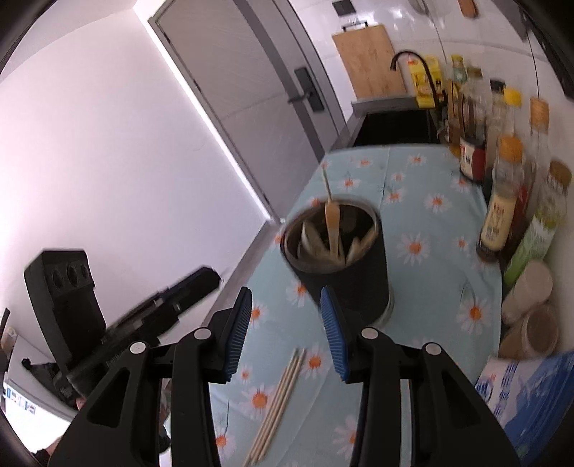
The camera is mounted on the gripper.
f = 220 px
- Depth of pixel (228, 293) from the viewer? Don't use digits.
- One hundred sixty-nine centimetres
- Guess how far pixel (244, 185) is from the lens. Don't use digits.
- One hundred eighty-one centimetres
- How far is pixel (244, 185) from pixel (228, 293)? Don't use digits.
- Eighty-nine centimetres
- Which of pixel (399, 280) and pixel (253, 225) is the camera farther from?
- Pixel (253, 225)
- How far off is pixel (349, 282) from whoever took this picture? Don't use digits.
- Nineteen centimetres
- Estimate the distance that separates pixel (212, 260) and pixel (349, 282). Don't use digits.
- One hundred fifty-eight centimetres
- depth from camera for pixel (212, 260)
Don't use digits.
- One hundred sixty-four centimetres
